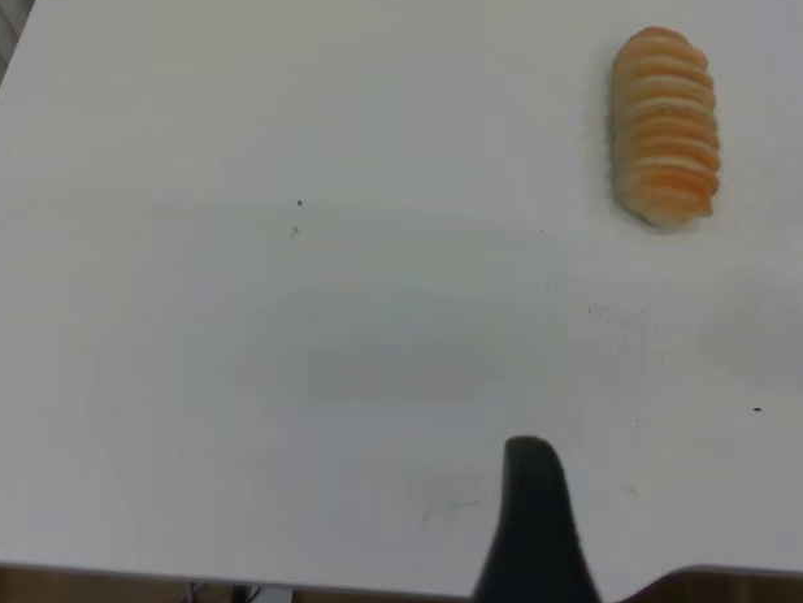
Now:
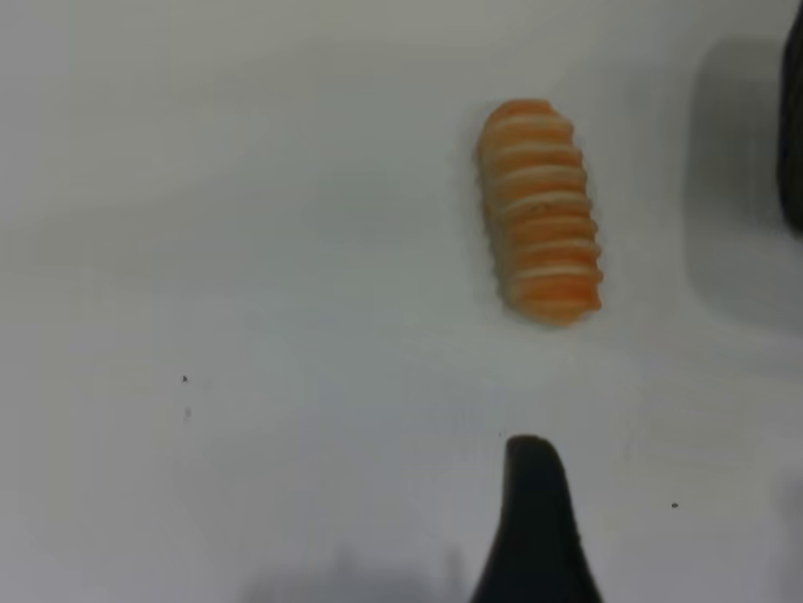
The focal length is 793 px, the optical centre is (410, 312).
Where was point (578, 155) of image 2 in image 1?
[710, 81]
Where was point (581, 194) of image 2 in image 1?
[709, 111]
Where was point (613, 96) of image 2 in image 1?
[746, 56]
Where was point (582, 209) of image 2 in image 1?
[709, 123]
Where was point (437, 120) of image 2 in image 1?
[574, 46]
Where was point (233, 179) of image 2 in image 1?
[376, 60]
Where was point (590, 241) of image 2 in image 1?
[713, 149]
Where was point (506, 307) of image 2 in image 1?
[615, 207]
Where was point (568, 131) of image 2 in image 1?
[703, 62]
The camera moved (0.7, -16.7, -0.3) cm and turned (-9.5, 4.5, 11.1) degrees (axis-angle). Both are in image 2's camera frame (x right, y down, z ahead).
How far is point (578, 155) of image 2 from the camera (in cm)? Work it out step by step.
Match in image 1: (710, 81)
Lens distortion: small
Without the rotation = (710, 81) rotated by (9.5, -4.5, -11.1) degrees = (595, -113)
Disparity in y = -113 - 155 = -268 px
Pixels from centre = -113 - 312 = -425 px
Depth = (focal length * move down - pixels from centre * move ahead) / disparity = (793 * (-16.7) - (-425) * (-0.3)) / (-268) = (-13243.1 - 127.5) / (-268) = -13370.6 / (-268) = 49.9 cm
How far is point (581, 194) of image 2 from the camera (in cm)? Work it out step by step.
Match in image 1: (709, 111)
Lens distortion: small
Without the rotation = (709, 111) rotated by (9.5, -4.5, -11.1) degrees = (598, -80)
Disparity in y = -80 - 194 = -274 px
Pixels from centre = -80 - 312 = -392 px
Depth = (focal length * move down - pixels from centre * move ahead) / disparity = (793 * (-16.7) - (-392) * (-0.3)) / (-274) = (-13243.1 - 117.6) / (-274) = -13360.7 / (-274) = 48.8 cm
